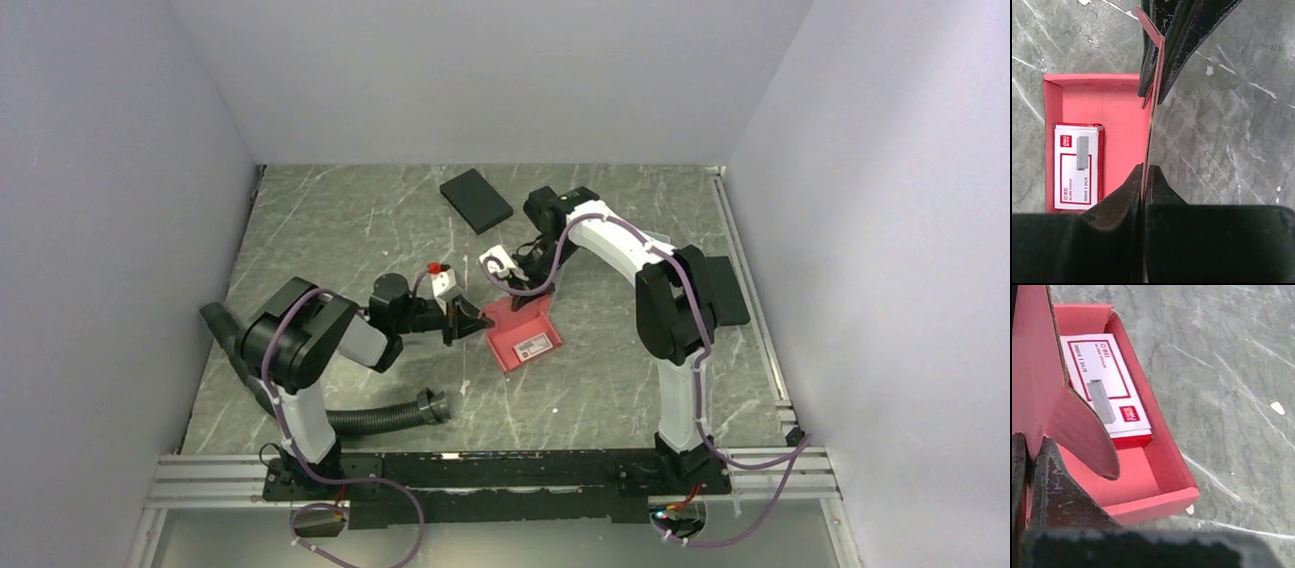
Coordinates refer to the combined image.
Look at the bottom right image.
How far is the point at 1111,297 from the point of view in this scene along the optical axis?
0.298 metres

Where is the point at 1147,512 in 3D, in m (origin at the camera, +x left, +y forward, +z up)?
(0.004, 0.204, -0.040)

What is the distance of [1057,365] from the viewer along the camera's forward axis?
110 millimetres

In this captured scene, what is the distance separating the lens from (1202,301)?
33.5cm

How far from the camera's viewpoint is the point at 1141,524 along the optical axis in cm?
21.9

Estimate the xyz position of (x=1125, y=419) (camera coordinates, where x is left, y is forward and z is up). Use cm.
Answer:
(1.6, 22.6, 0.4)

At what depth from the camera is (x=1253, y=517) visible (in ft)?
0.824

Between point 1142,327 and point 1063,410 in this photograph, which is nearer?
point 1063,410

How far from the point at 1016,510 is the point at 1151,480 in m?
0.152

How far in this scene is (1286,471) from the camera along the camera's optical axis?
278mm

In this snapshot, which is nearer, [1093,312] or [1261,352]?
[1093,312]

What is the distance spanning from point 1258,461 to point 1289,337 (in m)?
0.126

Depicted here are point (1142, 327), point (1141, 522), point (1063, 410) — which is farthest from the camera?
point (1142, 327)

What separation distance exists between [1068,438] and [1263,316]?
0.895 feet

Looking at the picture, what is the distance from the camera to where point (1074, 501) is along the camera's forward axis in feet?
0.287

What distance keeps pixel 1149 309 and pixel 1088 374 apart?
0.100 meters

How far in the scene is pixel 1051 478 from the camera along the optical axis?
0.324ft
